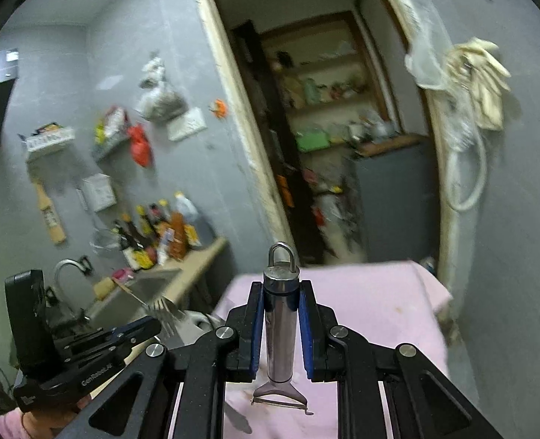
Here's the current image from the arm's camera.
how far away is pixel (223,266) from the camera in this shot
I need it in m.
Looking through the camera, pixel (223,266) is about 1.032 m away.

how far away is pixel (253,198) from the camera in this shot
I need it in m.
Looking through the camera, pixel (253,198) is about 0.869 m away.

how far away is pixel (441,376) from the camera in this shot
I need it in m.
Looking through the camera, pixel (441,376) is about 0.042 m away.

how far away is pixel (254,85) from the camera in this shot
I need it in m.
Looking through the camera, pixel (254,85) is about 1.420 m away.

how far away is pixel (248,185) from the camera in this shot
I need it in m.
Looking through the camera, pixel (248,185) is about 0.853 m away.

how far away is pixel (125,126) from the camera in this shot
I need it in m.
Looking through the camera, pixel (125,126) is about 0.820 m away.

